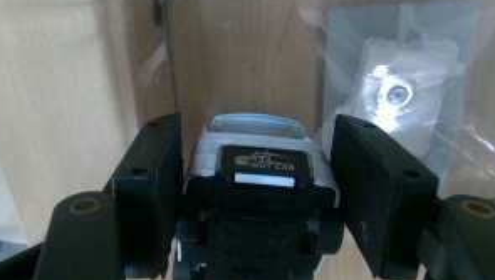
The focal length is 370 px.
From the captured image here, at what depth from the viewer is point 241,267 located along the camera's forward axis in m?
0.09

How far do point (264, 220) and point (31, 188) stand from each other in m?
0.11

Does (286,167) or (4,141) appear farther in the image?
(4,141)

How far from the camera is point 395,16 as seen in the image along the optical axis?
127mm

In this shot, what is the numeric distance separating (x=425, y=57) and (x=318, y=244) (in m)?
0.09

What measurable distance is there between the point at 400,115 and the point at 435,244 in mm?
81

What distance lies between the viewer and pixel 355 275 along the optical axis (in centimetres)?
18.0

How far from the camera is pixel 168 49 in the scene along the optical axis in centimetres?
12.8

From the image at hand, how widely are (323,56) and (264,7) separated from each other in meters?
0.03

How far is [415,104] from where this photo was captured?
0.14m

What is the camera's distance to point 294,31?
128mm

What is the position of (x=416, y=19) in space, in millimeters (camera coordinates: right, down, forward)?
(58, -42, 128)

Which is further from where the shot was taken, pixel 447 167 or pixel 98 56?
pixel 447 167

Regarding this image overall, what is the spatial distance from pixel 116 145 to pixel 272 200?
0.272ft

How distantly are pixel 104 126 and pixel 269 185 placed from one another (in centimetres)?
8.3

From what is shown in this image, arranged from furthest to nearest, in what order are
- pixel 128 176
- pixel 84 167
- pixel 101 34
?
pixel 84 167, pixel 101 34, pixel 128 176

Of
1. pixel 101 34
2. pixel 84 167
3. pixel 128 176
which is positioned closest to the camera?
pixel 128 176

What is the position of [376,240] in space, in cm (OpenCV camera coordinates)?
(2.7, 2.1, 8.0)

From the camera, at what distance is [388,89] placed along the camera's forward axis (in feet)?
0.45

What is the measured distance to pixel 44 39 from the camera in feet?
0.41

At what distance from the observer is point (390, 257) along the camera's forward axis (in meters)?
0.08

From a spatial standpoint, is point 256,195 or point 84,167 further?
point 84,167

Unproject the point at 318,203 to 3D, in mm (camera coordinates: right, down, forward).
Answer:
(16, 15, 87)
